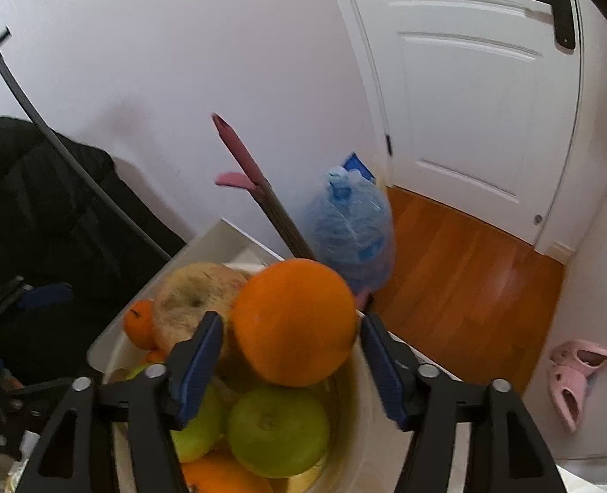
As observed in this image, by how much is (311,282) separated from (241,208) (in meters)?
0.720

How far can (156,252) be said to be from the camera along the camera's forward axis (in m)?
0.458

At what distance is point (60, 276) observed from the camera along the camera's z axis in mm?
293

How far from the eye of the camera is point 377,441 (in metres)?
0.116

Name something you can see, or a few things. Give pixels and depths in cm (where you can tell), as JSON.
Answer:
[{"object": "black coat", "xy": [27, 213]}, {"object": "green apple", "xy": [277, 432], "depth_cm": 9.3}, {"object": "large orange", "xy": [293, 323], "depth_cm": 9.9}]

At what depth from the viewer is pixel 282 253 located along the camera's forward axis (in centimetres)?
100.1

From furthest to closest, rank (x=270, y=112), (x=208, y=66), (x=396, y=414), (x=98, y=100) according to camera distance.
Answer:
(x=270, y=112) → (x=208, y=66) → (x=98, y=100) → (x=396, y=414)

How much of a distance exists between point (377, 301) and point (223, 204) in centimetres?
61.6

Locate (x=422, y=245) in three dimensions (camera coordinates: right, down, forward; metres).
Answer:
(0.481, -0.005, 1.014)

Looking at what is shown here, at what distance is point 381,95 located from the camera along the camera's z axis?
90.5 cm

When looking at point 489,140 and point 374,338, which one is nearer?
point 374,338

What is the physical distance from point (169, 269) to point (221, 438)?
0.143 metres

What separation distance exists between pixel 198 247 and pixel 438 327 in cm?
84.4

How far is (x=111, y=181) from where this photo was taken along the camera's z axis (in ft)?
1.374

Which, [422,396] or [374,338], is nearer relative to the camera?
[422,396]

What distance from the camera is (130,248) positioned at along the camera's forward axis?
1.385ft

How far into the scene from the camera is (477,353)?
0.695 meters

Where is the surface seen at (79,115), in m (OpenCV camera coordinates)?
(-0.467, -0.282, 0.365)
